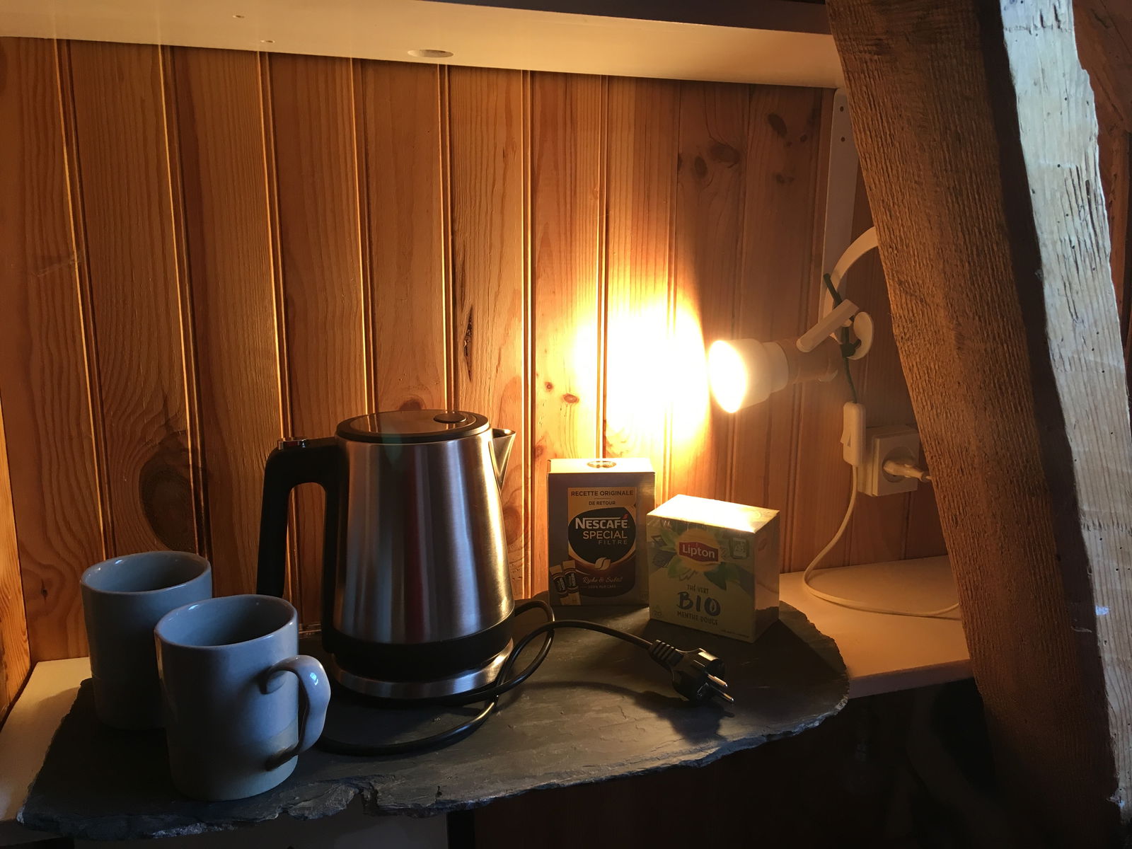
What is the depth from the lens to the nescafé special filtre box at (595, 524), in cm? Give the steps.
Opposite edges: (601, 458), (601, 605)
True size parallel to the image plane ≈ 14.2 cm
Size in pixels = 605 − 458 = 147 px
Focal length ≈ 950 px
Depth = focal length × true size ÷ size in pixels = 950 × 14.2 ÷ 147 = 91.8 cm
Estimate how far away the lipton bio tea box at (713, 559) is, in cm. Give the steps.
Opposite edges: (713, 499), (713, 634)
True size parallel to the image plane ≈ 12.3 cm
Size in pixels = 634 − 499 = 135 px
Depth = focal length × true size ÷ size in pixels = 950 × 12.3 ÷ 135 = 86.6 cm
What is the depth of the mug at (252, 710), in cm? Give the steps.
Opposite edges: (239, 595), (239, 800)
True size parallel to the image plane ≈ 13.2 cm
Size in pixels = 800 − 595 = 205 px
Depth = focal length × true size ÷ size in pixels = 950 × 13.2 ÷ 205 = 61.2 cm
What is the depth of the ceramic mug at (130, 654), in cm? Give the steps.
Opposite edges: (147, 551), (145, 729)
True size parallel to the image plane ≈ 13.1 cm
Size in pixels = √((147 − 145)² + (729 − 551)²) = 178 px
Depth = focal length × true size ÷ size in pixels = 950 × 13.1 ÷ 178 = 69.9 cm
